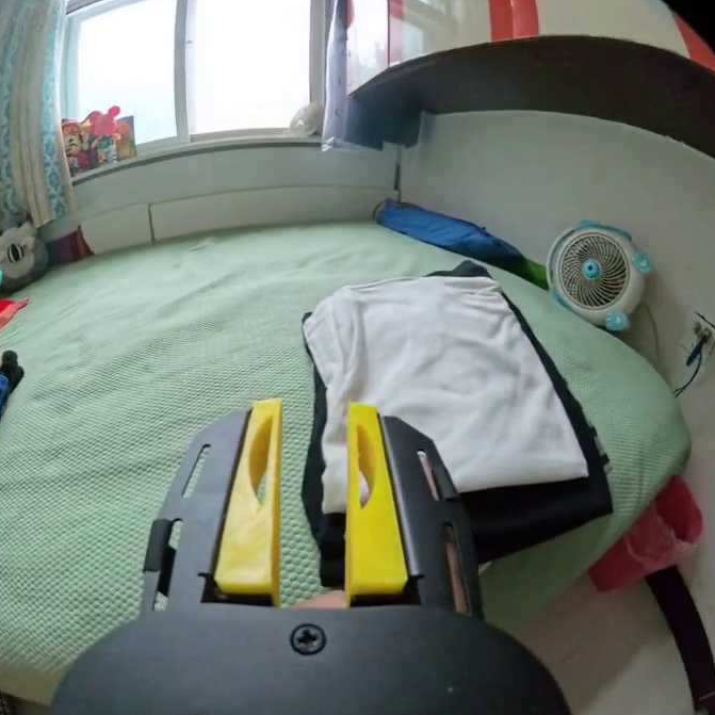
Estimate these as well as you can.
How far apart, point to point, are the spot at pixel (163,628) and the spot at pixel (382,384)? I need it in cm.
approximately 25.3 centimeters
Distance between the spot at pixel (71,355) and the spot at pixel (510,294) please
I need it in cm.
approximately 100.6 centimeters
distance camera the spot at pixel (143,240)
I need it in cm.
approximately 123.8 centimeters
